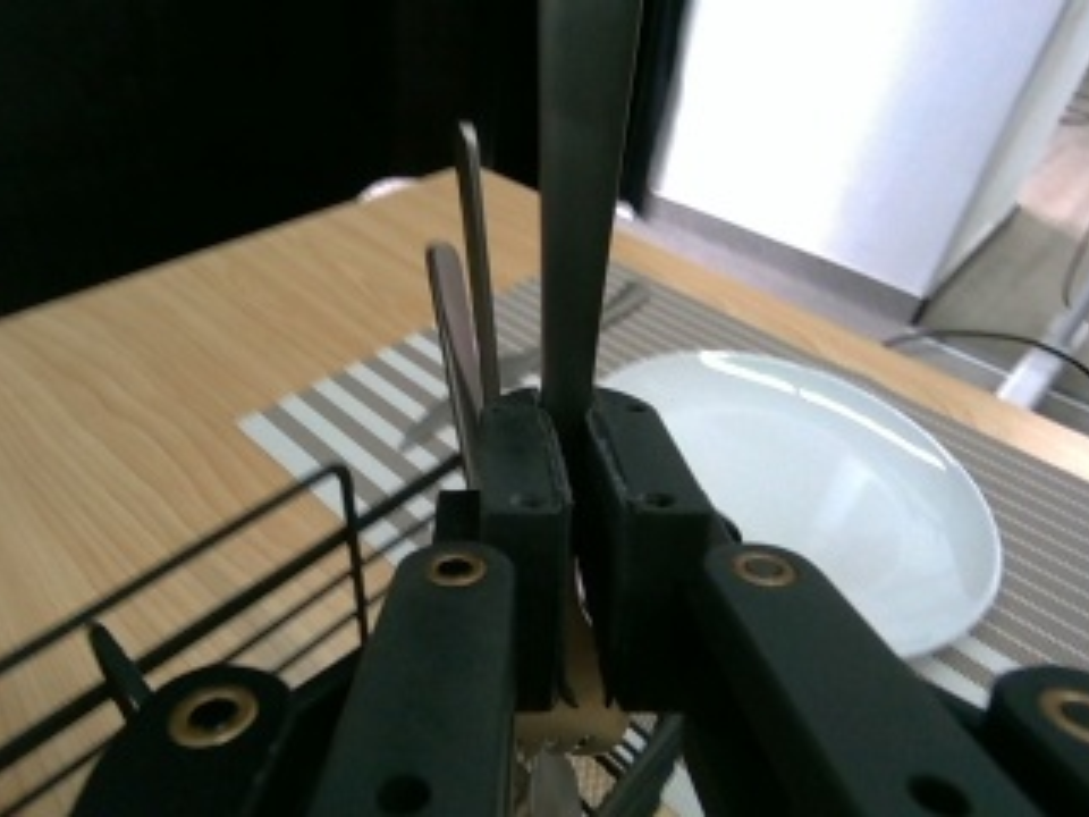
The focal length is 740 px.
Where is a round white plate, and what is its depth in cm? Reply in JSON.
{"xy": [838, 485], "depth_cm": 37.0}
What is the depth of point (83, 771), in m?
0.248
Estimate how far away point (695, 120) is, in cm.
179.5
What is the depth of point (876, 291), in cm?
167.3
